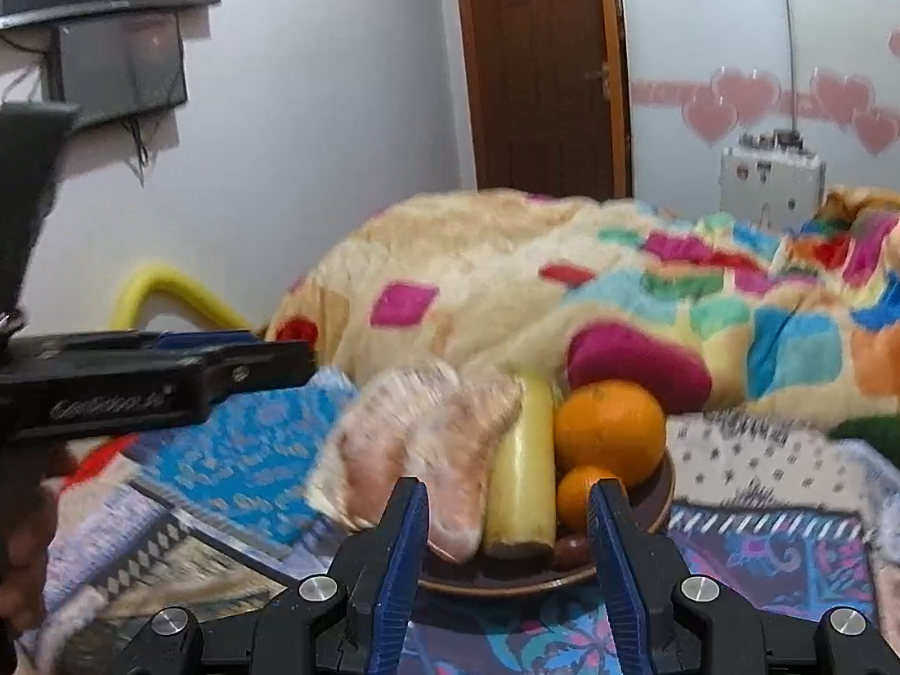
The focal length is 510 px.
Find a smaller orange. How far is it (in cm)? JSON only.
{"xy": [575, 488], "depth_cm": 24.3}
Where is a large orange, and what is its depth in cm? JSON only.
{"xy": [611, 422], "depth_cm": 25.9}
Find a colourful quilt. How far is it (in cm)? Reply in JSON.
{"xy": [893, 326], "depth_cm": 47.9}
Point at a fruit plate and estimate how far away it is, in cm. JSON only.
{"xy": [488, 577], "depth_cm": 23.1}
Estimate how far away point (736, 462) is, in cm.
29.4
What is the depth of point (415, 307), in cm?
66.3
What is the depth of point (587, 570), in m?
0.212
